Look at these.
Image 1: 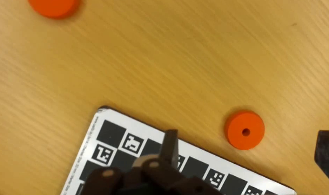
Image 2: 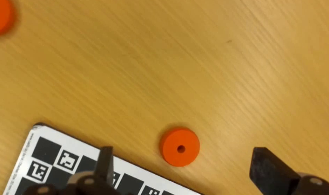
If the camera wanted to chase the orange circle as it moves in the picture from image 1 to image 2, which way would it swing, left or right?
Left

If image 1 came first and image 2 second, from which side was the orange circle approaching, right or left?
Right

